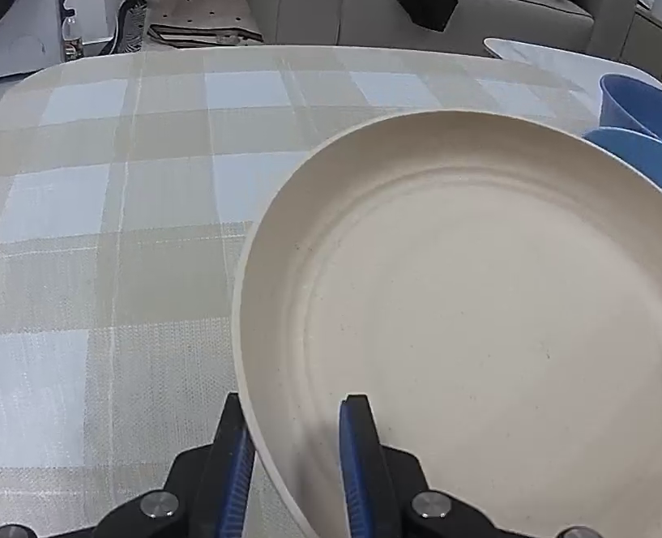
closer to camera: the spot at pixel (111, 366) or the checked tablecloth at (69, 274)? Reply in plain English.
Weighing the spot at pixel (111, 366) against the checked tablecloth at (69, 274) for camera distance, the nearer is the spot at pixel (111, 366).
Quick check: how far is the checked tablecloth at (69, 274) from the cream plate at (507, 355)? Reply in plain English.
As the crow flies, the checked tablecloth at (69, 274) to the cream plate at (507, 355) is 11.6 in.
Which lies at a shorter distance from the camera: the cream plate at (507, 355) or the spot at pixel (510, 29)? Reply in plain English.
When the cream plate at (507, 355) and the spot at pixel (510, 29) are compared by distance to the camera, the closer is the cream plate at (507, 355).
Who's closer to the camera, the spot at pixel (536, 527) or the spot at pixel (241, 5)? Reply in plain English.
Of the spot at pixel (536, 527) and the spot at pixel (241, 5), nearest the camera position is the spot at pixel (536, 527).
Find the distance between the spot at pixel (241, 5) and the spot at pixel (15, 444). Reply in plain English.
The actual distance between the spot at pixel (241, 5) and the spot at pixel (15, 444) is close to 106.6 in.
